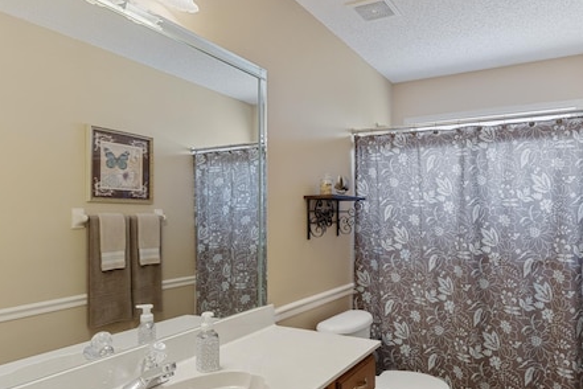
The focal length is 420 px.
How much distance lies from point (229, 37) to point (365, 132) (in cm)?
121

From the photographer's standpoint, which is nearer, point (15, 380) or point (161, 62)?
point (15, 380)

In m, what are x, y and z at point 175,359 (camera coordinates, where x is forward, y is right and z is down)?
(1.45, -0.39, 0.56)

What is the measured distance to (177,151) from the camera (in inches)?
62.0

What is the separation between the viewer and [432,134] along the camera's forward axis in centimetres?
256

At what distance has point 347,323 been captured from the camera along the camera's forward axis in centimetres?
228

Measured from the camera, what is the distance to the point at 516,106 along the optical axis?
294 centimetres

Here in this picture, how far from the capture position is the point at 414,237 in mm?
2566

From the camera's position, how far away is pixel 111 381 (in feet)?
4.08

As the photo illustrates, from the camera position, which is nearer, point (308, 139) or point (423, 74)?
point (308, 139)

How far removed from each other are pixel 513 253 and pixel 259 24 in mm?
1810

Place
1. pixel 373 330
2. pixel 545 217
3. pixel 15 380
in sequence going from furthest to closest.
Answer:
pixel 373 330, pixel 545 217, pixel 15 380

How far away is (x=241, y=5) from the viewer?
192 centimetres

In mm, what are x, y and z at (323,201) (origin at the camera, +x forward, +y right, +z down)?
(2397, 186, 44)

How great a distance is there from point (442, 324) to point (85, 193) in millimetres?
2068

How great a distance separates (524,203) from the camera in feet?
7.51

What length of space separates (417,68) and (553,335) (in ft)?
6.59

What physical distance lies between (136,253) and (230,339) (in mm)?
525

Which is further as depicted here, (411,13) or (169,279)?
(411,13)

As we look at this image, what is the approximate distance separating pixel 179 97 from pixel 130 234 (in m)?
0.52

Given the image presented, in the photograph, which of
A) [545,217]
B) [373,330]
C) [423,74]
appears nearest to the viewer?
[545,217]

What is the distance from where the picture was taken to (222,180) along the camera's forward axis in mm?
1770

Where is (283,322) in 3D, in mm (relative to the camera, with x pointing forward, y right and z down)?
(2071, -35, 632)
